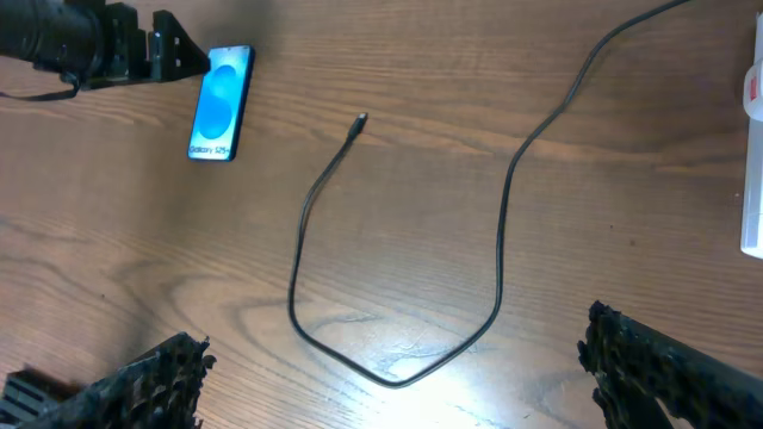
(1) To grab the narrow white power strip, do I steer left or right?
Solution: right
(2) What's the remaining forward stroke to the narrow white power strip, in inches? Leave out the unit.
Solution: 8.2
